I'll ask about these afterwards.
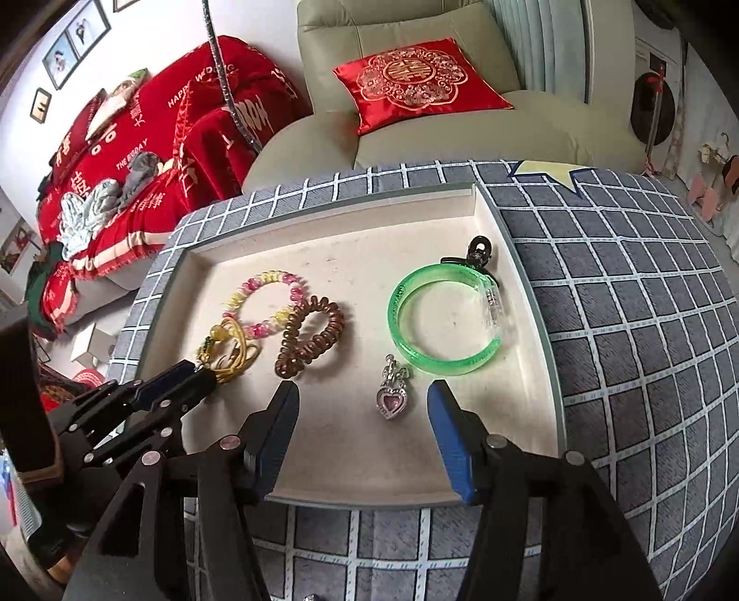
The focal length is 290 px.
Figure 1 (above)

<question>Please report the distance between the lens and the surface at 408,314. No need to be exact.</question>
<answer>19 cm.</answer>
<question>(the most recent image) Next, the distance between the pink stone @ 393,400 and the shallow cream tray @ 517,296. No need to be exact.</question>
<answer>10 cm.</answer>
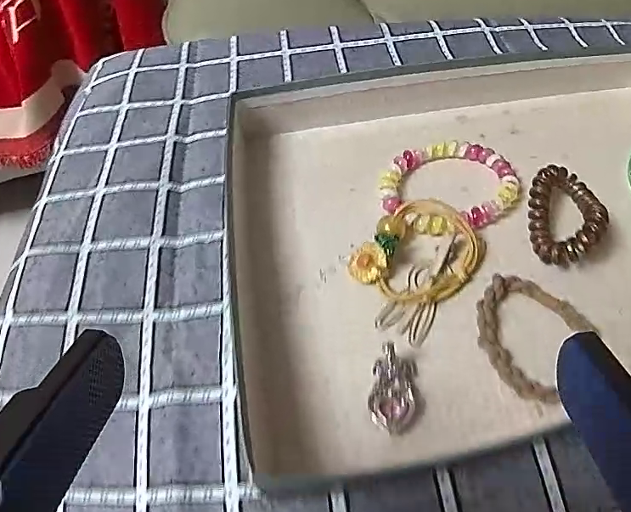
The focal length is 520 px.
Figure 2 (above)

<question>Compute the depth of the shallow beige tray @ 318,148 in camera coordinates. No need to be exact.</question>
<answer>24 cm.</answer>
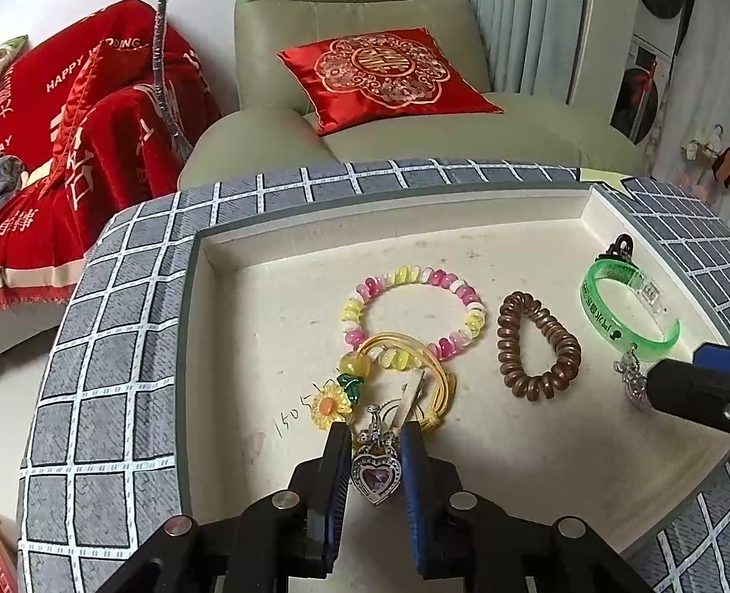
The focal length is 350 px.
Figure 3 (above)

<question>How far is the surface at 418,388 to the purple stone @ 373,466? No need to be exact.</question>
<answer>4 cm.</answer>
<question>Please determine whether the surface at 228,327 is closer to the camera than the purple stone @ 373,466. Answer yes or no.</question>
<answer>No.</answer>
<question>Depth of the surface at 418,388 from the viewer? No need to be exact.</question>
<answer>14 cm.</answer>
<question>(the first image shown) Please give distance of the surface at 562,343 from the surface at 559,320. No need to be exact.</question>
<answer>2 cm.</answer>
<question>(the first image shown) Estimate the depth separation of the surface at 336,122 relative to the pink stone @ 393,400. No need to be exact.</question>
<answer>48 cm.</answer>
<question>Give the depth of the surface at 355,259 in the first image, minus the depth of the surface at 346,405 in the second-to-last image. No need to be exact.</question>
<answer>6 cm.</answer>
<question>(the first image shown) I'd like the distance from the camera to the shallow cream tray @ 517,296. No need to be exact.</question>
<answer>15 cm.</answer>
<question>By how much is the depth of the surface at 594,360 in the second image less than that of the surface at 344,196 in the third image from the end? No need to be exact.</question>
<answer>20 cm.</answer>
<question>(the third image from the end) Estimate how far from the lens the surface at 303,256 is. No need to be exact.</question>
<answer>24 cm.</answer>
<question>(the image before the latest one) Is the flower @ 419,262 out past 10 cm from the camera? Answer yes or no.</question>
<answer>Yes.</answer>
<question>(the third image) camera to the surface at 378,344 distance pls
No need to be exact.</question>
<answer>16 cm.</answer>
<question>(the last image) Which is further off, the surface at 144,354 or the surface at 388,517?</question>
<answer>The surface at 144,354.</answer>
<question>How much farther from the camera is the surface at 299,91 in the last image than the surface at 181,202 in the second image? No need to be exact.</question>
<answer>57 cm.</answer>
